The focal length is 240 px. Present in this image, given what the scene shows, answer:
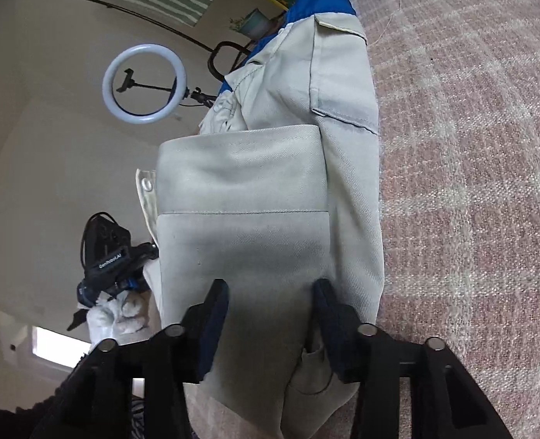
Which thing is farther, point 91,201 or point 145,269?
point 91,201

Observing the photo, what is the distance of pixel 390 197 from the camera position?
0.357ft

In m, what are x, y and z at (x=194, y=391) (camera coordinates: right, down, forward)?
(-0.075, 0.169, 0.181)

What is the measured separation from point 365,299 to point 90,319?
34.0cm

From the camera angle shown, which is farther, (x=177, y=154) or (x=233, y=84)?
(x=233, y=84)

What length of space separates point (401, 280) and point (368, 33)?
0.211 metres

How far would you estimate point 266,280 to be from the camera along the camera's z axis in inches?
4.65

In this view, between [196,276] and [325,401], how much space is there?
0.096 metres

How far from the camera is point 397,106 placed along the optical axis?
0.384 feet

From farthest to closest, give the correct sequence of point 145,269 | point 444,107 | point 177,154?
1. point 145,269
2. point 177,154
3. point 444,107

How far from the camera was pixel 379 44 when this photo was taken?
14.0cm

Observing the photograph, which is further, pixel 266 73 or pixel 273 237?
pixel 266 73

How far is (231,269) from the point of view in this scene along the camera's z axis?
0.122m

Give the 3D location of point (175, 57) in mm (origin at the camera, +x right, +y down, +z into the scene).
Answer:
(-247, -422, 478)

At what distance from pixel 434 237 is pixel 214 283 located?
0.103 metres

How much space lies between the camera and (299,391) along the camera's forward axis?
99mm

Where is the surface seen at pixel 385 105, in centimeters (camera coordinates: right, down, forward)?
(7.3, -7.3, 12.6)

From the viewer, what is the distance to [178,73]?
51.5 cm

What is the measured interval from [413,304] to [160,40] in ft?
5.724

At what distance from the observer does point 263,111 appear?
0.165 metres

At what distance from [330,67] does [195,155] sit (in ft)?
0.349

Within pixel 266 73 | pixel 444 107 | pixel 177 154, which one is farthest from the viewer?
pixel 266 73

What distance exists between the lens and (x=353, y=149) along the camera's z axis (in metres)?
0.117
